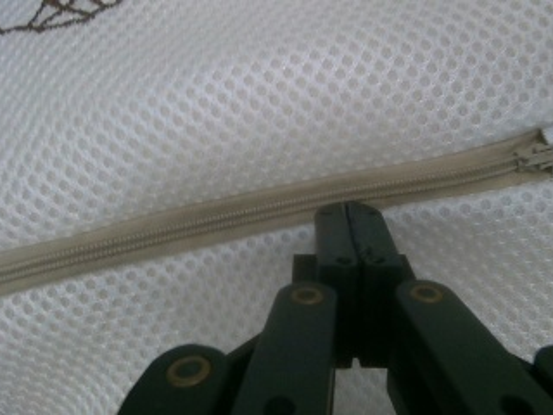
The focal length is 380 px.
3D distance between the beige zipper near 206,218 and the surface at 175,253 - 0.014 m
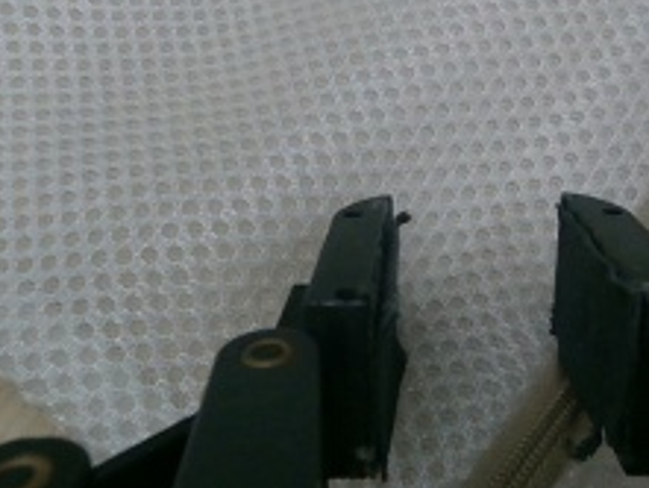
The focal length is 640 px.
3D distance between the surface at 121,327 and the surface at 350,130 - 0.050 m
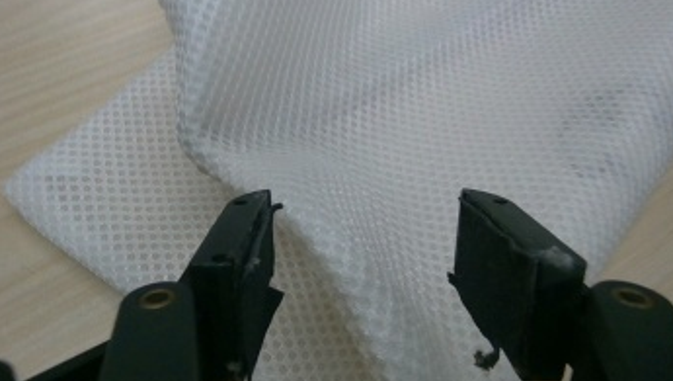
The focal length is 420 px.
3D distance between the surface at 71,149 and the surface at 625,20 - 0.258 m
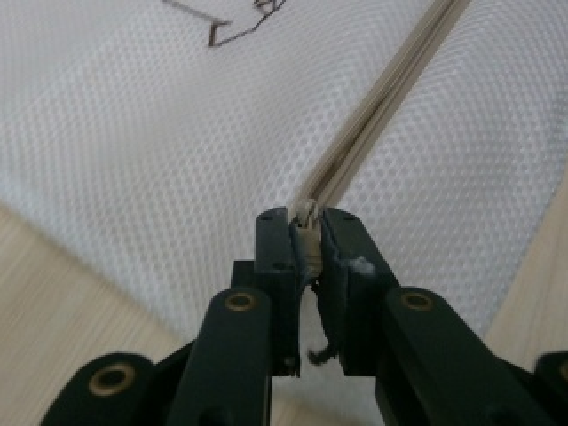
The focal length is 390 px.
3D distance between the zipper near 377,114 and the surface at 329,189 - 0.044 m
